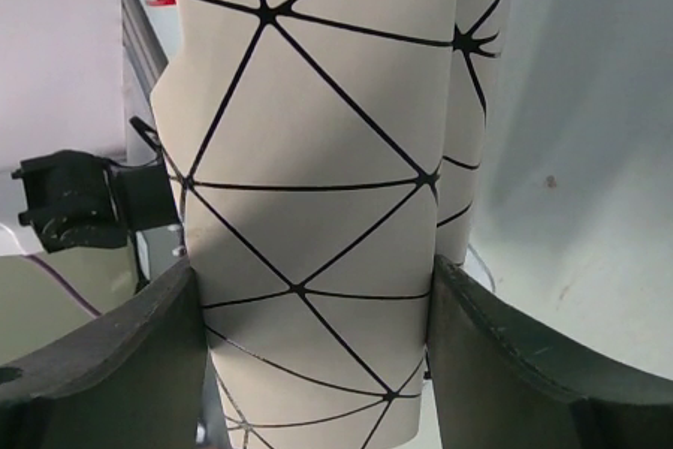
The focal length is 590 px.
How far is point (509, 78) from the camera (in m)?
0.195
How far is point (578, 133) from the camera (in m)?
0.175
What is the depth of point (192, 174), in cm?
11.1
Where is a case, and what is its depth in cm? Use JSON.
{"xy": [317, 115], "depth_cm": 10.4}
